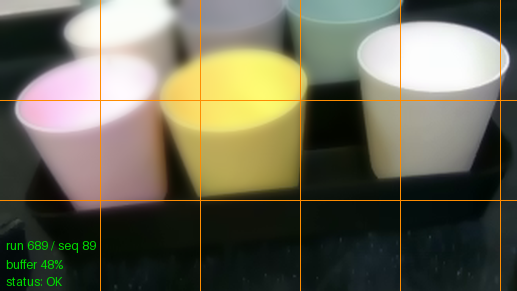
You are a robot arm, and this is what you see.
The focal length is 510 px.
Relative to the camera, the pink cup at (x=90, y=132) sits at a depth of 245 millimetres.
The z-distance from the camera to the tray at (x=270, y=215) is 282 millimetres.
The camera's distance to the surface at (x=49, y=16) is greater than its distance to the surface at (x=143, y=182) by 188 millimetres.
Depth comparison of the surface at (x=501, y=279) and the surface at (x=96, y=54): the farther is the surface at (x=96, y=54).
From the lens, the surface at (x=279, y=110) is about 291 millimetres away.
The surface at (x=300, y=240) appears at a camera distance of 296 millimetres.
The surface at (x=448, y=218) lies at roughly 295 millimetres from the camera.
